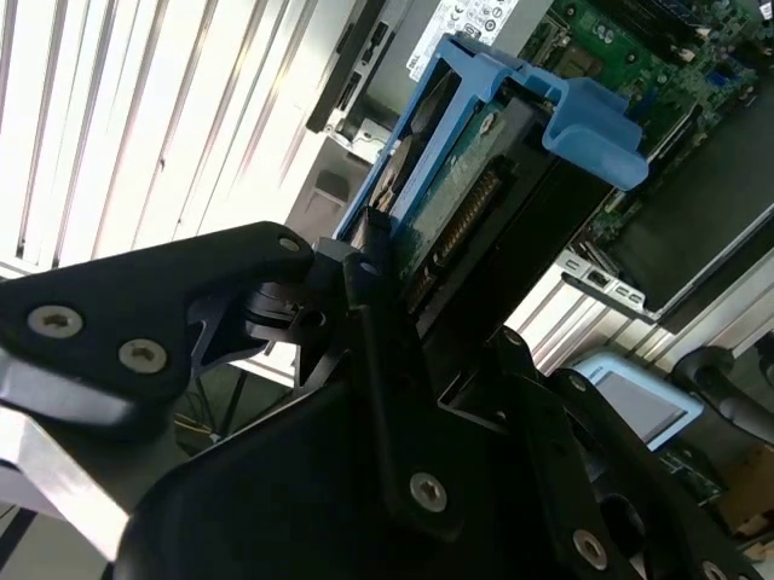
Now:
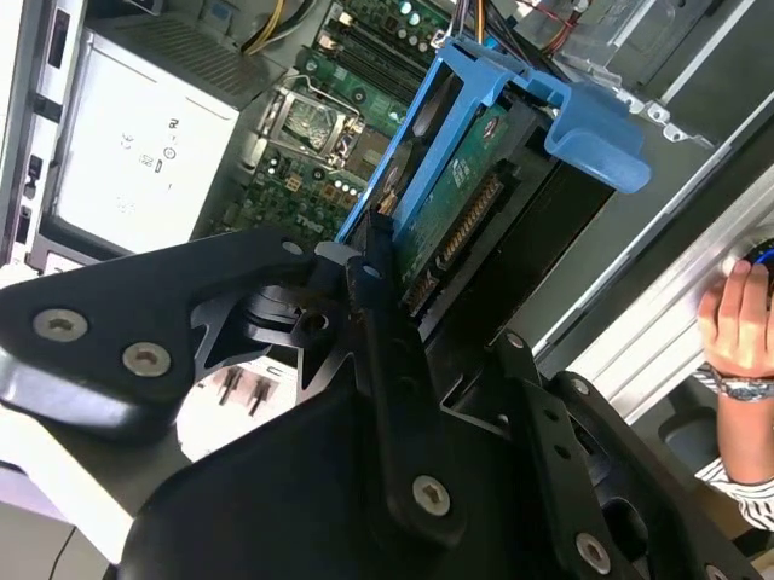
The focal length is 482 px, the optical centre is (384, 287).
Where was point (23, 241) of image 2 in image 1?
[343, 106]
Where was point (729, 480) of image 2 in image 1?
out of view
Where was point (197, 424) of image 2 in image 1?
hidden
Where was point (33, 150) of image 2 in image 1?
[383, 16]
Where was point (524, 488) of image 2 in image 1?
on the gripper
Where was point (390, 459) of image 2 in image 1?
on the gripper
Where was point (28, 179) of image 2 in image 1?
[369, 45]
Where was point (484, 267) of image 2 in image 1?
moved
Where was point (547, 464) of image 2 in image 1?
on the gripper
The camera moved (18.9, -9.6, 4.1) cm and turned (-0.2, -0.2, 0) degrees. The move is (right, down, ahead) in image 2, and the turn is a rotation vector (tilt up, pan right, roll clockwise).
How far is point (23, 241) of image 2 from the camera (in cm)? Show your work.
Same point in image 1: (343, 106)
Lens distortion: small
Without the rotation = (343, 106) rotated by (0.2, 0.2, 0) degrees = (345, 104)
Parallax in x = 345 - 23 = 322 px
Pixels from centre = 345 - 384 = -39 px
Depth = (focal length · move right - pixels from centre · move ahead) / parallax = (482 · 18.9 - (-39) · 4.1) / 322 = (9109.8 - (-159.9)) / 322 = 9269.7 / 322 = 28.8 cm
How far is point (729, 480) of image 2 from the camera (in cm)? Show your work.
Same point in image 1: out of view, so can't triangulate
Depth ≈ 69.3 cm
